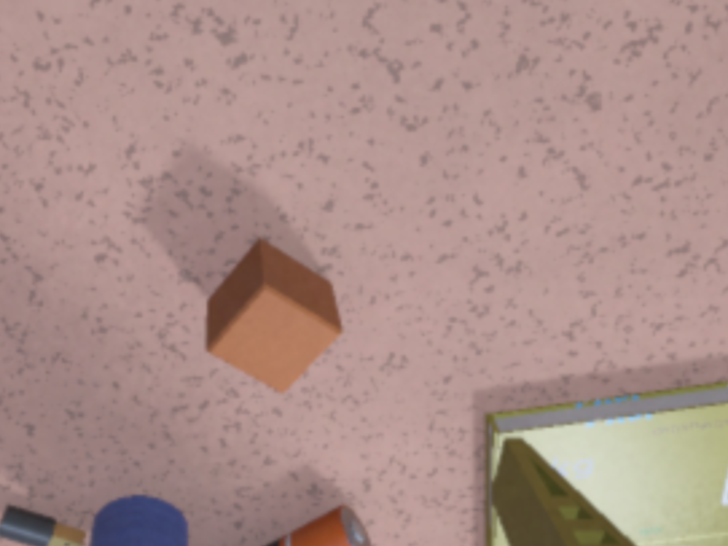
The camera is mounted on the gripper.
[INFO] the spot at pixel (267, 461) depth: 260 mm.
[INFO] front-most of the plug at (38, 531), the spot at pixel (47, 243): The spot at pixel (47, 243).
[INFO] the cube at (272, 316) camera range: 197 mm.
[INFO] viewer distance to the spot at pixel (592, 248): 235 mm.
[INFO] depth reading for the spot at pixel (331, 404): 251 mm.
[INFO] measured distance the cube at (272, 316) to the spot at pixel (331, 404): 65 mm.
